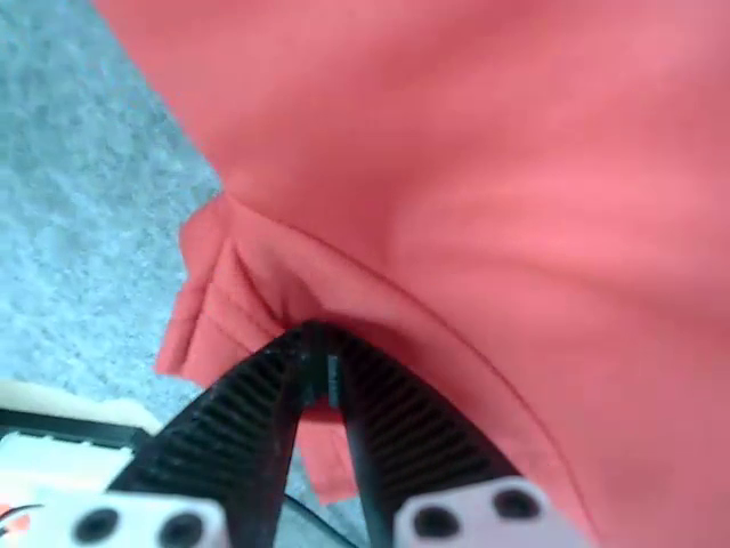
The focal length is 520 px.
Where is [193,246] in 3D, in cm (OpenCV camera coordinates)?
(-3.9, -0.5, 12.3)

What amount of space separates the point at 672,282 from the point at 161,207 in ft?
0.36

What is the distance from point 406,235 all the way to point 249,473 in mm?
54

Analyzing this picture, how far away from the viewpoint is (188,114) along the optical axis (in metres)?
0.10

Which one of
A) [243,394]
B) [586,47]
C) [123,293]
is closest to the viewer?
[586,47]

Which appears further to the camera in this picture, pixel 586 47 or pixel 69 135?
pixel 69 135

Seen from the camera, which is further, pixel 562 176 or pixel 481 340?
pixel 481 340

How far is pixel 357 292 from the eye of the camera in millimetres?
119

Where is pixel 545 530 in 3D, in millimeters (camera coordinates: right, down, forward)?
(26, 37, 73)

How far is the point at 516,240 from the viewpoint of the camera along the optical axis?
0.10 metres

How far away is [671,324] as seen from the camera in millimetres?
109

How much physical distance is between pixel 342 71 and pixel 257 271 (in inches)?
2.03

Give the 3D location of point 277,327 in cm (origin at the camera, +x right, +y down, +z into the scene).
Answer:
(-2.0, 1.5, 13.0)

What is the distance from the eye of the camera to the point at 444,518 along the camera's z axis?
0.08 meters

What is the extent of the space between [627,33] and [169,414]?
0.16 meters

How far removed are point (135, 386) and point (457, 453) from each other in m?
0.12

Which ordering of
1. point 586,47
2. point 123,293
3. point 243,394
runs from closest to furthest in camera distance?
point 586,47
point 243,394
point 123,293

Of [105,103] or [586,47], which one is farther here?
[105,103]

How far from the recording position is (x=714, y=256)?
97 mm

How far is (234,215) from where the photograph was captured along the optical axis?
0.372 feet

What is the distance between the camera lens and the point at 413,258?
4.38 inches

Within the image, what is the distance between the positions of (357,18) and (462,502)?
76mm

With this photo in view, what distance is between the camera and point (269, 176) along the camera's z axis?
10.5cm
